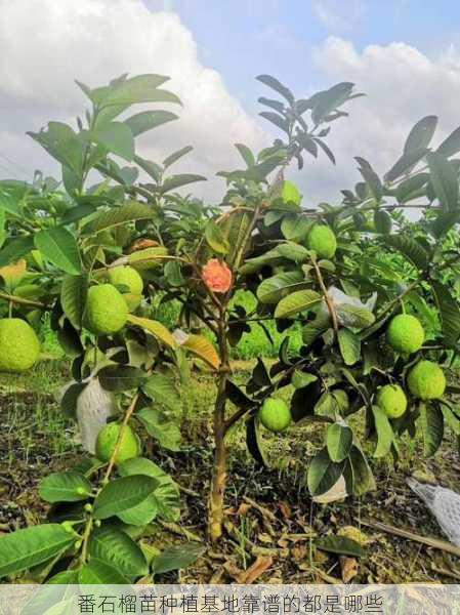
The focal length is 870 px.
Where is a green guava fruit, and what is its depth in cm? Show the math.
Position in the image: (106, 310)
Edge pixels: (103, 284), (107, 334)
Apparent size = √((107 - 103)² + (334 - 284)²) = 50 px
Physical size ≈ 7.9 cm
Depth = focal length · physical size / apparent size = 870 · 7.9 / 50 = 137.5 cm
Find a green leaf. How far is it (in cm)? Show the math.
Position in the image: (119, 216)
Edge pixels: (83, 228), (151, 207)
Apparent size = √((151 - 83)² + (228 - 207)²) = 71 px
Physical size ≈ 11.9 cm
Depth = focal length · physical size / apparent size = 870 · 11.9 / 71 = 145.8 cm
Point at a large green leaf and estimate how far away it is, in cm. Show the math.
Position in the image: (123, 495)
Edge pixels: (94, 509), (154, 479)
Apparent size = √((154 - 94)² + (509 - 479)²) = 67 px
Physical size ≈ 9.6 cm
Depth = focal length · physical size / apparent size = 870 · 9.6 / 67 = 124.7 cm
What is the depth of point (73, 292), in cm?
136.8
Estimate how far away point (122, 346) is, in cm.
168.6
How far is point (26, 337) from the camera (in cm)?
142.5
